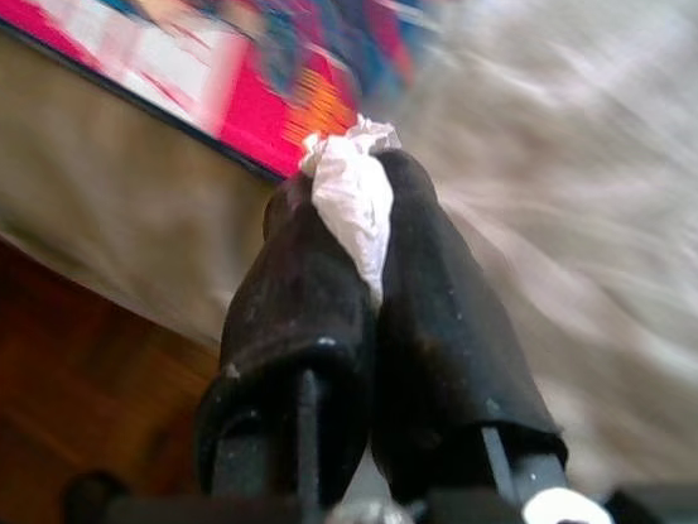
the depth at point (168,187)? Roughly is fine.
=> About 19 centimetres
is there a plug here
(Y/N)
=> N
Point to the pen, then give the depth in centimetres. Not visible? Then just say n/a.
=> n/a
